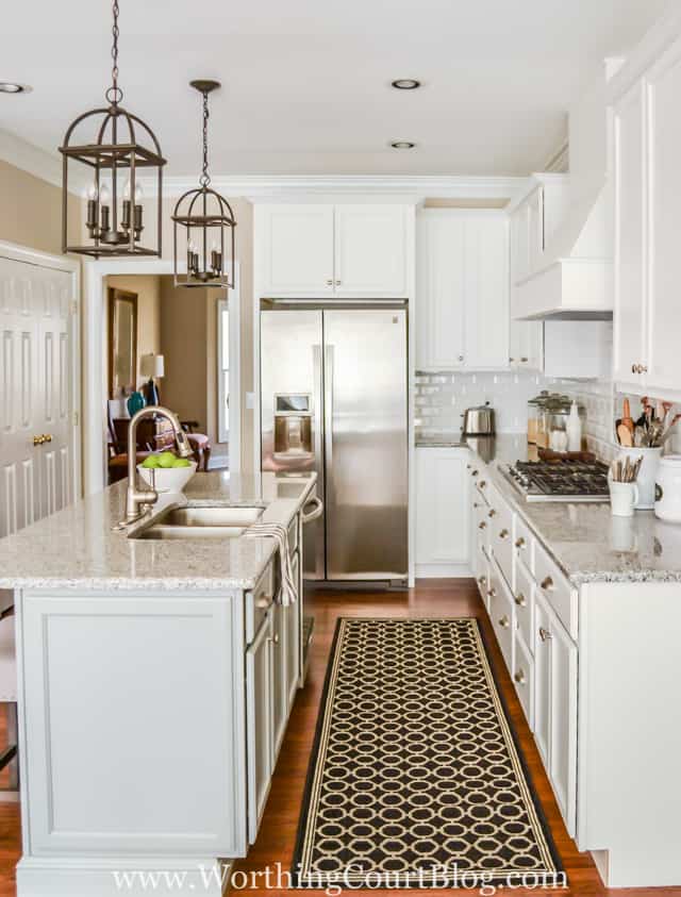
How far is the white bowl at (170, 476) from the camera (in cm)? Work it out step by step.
Edge pixels: (138, 473), (195, 471)
True span ~ 21.5 cm
Apparent span = sqrt((195 - 138)**2 + (473 - 471)**2) = 57 px
Focal length ~ 900 px
Distance from the camera = focal length * true span / apparent span = 900 * 21.5 / 57 = 339.5 cm
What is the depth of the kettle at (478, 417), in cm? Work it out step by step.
Edge pixels: (488, 401), (488, 437)
True span ~ 24.0 cm
Apparent span = 437 - 401 = 36 px
Distance from the camera = focal length * true span / apparent span = 900 * 24.0 / 36 = 600.0 cm
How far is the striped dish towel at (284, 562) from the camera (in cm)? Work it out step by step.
Edge pixels: (252, 524), (294, 603)
True span ~ 27.7 cm
Apparent span = sqrt((294 - 252)**2 + (603 - 524)**2) = 89 px
Distance from the camera = focal length * true span / apparent span = 900 * 27.7 / 89 = 280.1 cm
